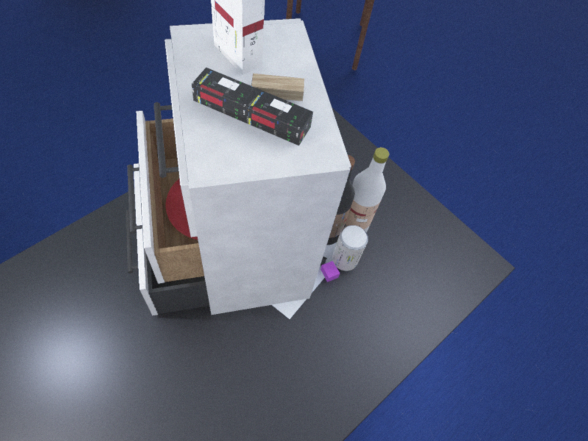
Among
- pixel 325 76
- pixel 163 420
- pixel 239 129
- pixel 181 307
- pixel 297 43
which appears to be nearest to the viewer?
pixel 239 129

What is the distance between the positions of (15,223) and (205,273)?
1.393 meters

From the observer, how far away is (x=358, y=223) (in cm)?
116.9

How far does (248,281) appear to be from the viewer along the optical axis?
97.5cm

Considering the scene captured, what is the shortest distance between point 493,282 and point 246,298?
2.068 feet

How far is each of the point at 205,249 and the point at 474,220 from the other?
161.2 cm

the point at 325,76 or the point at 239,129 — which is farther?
the point at 325,76

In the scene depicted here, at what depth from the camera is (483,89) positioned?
256.2 centimetres

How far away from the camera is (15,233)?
1887mm

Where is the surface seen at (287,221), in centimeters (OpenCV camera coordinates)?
(-1.0, 0.2, 79.3)

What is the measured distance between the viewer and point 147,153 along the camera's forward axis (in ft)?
3.080

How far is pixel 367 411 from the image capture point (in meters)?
1.016

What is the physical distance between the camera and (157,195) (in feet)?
3.120

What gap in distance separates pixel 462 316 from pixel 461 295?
0.182 feet

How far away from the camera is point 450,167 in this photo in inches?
89.02

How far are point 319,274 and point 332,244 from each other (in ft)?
0.306

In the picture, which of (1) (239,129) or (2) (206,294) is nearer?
(1) (239,129)

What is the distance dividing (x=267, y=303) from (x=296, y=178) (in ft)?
1.628

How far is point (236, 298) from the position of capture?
3.415ft

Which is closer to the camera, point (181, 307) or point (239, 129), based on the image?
point (239, 129)

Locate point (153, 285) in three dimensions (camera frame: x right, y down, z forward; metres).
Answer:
(-0.297, 0.138, 1.006)

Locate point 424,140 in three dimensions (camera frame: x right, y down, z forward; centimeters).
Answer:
(64.3, -39.7, 233.6)

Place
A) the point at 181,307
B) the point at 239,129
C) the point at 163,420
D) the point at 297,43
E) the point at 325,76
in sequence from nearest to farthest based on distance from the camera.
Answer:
the point at 239,129 < the point at 297,43 < the point at 163,420 < the point at 181,307 < the point at 325,76
